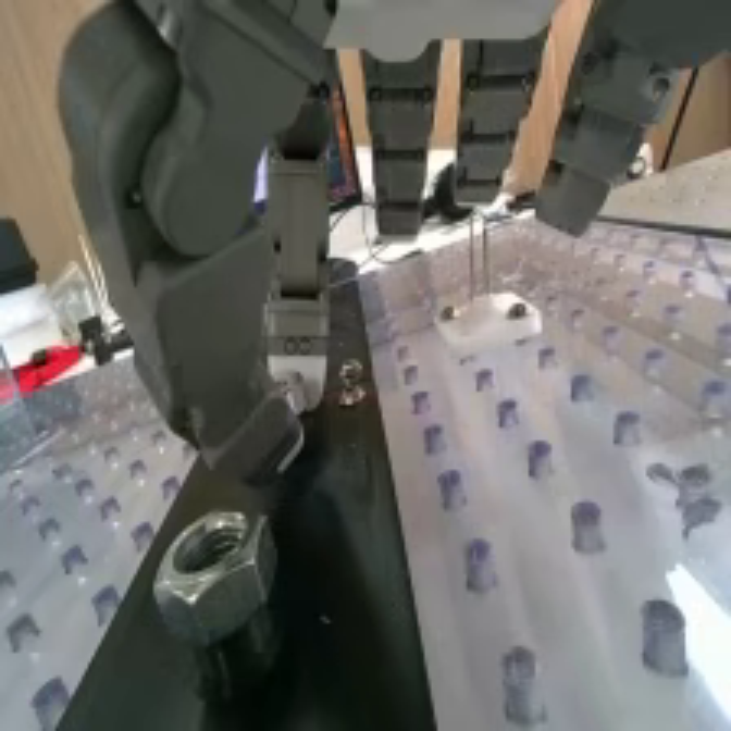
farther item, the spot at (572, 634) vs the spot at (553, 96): the spot at (553, 96)
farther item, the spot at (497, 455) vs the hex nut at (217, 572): the spot at (497, 455)
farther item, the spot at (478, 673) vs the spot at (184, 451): the spot at (184, 451)
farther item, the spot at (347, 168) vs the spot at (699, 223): the spot at (347, 168)
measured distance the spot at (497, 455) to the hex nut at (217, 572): 8cm
